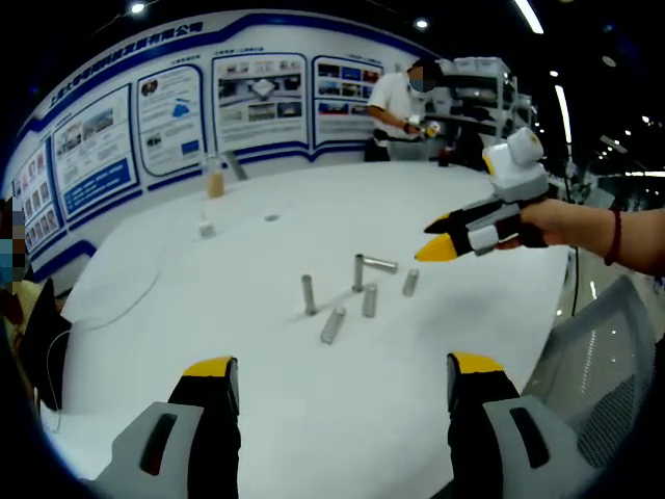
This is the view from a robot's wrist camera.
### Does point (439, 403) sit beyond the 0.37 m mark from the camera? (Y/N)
N.

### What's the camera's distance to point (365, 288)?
0.315 m.

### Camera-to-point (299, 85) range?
1.741 m.

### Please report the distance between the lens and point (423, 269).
0.358 m.

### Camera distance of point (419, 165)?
1.306 m.

